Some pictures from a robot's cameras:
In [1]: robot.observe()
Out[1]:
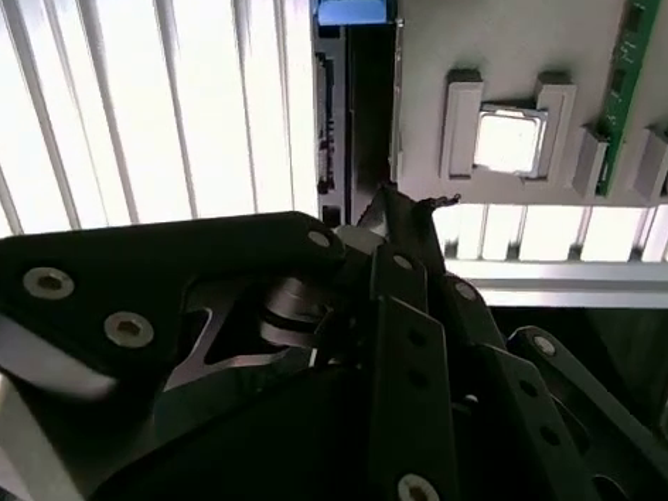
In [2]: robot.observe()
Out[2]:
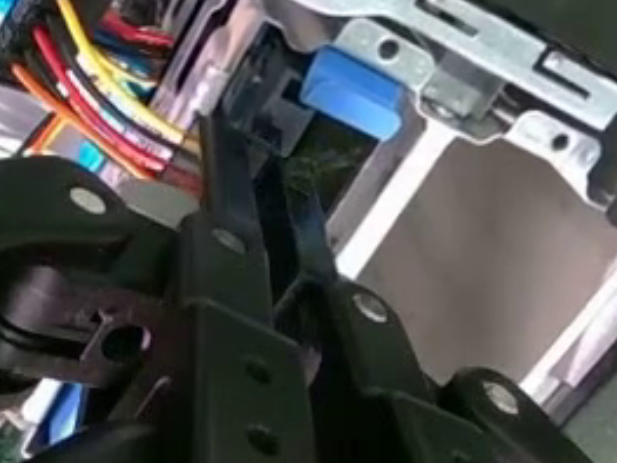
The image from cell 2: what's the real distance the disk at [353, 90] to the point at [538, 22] It's about 3.0 centimetres.
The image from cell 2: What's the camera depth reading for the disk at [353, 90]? Approximately 15.5 centimetres.
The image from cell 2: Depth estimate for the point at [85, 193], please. It's roughly 11.0 centimetres from the lens.
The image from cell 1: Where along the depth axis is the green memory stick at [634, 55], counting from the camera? Maybe 26.1 centimetres.
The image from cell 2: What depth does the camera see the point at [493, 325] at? I'd say 23.5 centimetres.
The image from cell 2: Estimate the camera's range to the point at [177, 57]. About 21.2 centimetres.
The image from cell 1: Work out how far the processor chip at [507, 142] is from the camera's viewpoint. Roughly 29.9 centimetres from the viewpoint.
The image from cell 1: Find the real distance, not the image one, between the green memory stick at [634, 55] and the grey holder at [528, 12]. Close to 5.5 centimetres.
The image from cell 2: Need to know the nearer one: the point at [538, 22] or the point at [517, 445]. Pretty sure it's the point at [517, 445].
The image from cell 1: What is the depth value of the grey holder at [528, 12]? Looks like 27.4 centimetres.
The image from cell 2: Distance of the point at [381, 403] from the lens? Roughly 10.5 centimetres from the viewpoint.
